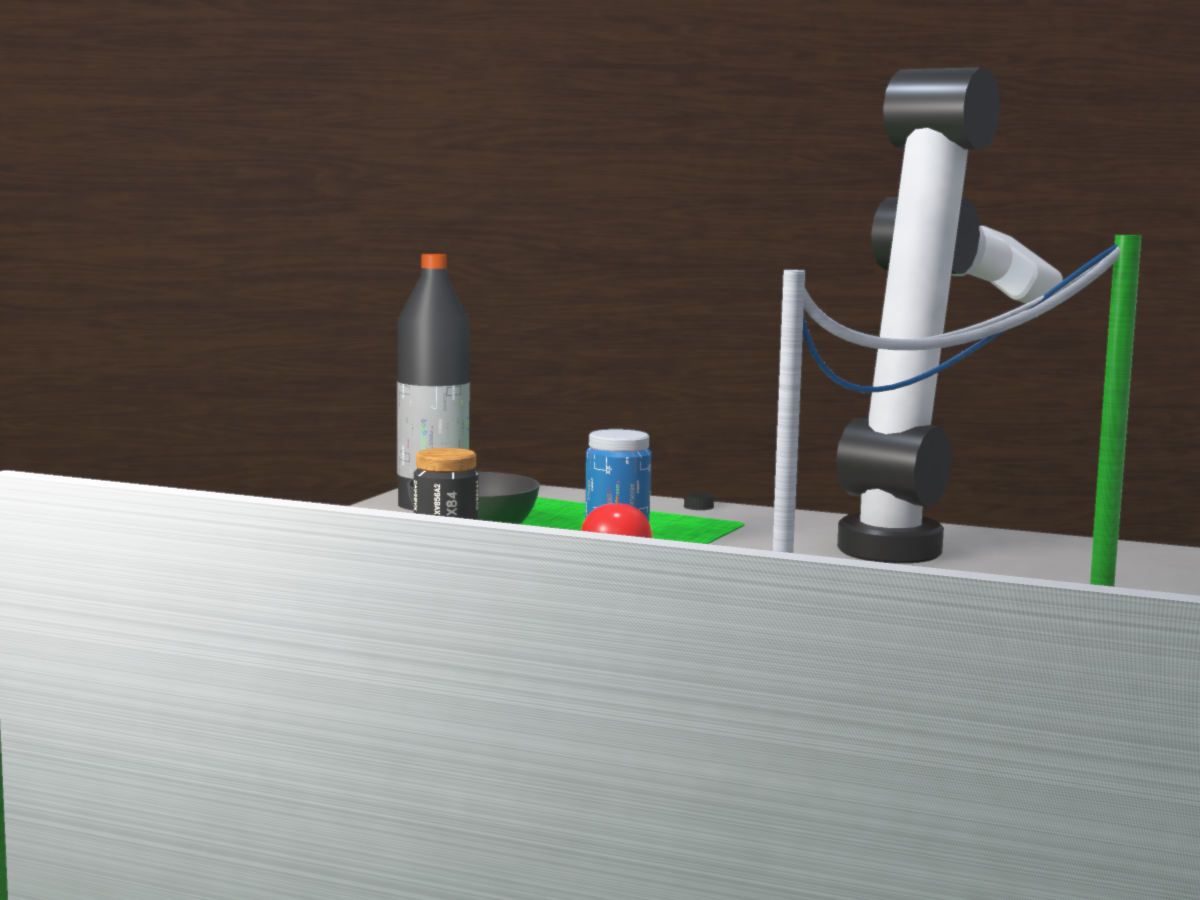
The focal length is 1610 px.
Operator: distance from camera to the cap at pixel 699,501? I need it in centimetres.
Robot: That's 202 cm.
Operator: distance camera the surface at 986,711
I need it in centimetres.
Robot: The surface at 986,711 sits about 113 cm away.
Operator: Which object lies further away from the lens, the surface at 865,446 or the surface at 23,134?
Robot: The surface at 23,134, by depth.
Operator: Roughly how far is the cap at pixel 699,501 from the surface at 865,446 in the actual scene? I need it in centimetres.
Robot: Roughly 30 cm.
